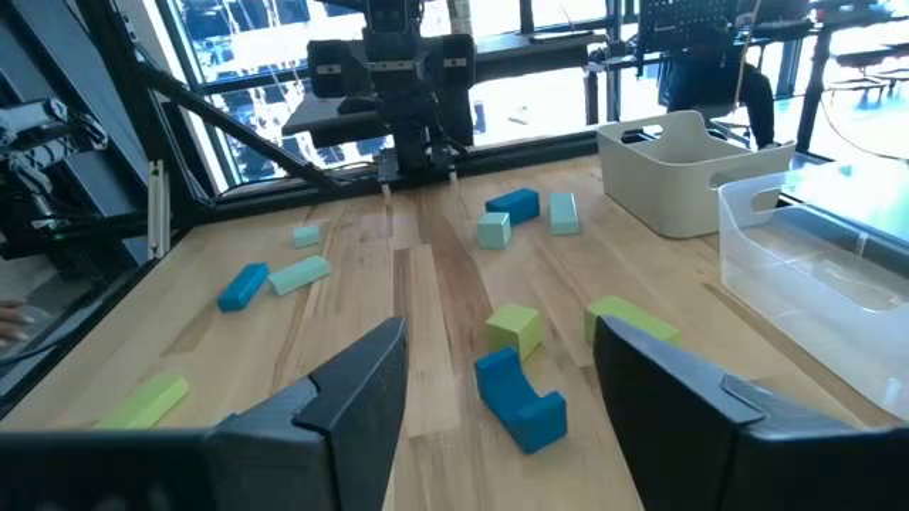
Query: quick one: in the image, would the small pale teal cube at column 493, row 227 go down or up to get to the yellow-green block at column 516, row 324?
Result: down
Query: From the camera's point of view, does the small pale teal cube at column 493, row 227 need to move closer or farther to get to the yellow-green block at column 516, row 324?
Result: closer
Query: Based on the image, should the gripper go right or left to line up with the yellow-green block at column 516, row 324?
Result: right
